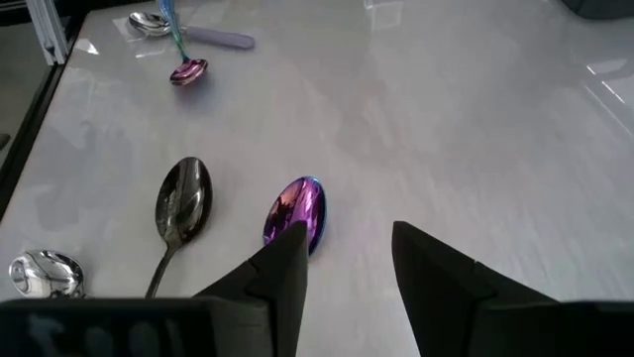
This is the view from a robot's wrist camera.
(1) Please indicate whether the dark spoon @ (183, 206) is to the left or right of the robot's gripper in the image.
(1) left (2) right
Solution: (1) left
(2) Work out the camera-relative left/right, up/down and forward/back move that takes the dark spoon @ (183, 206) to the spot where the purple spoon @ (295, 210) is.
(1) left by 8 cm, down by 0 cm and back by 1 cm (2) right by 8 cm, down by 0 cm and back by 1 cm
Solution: (2) right by 8 cm, down by 0 cm and back by 1 cm
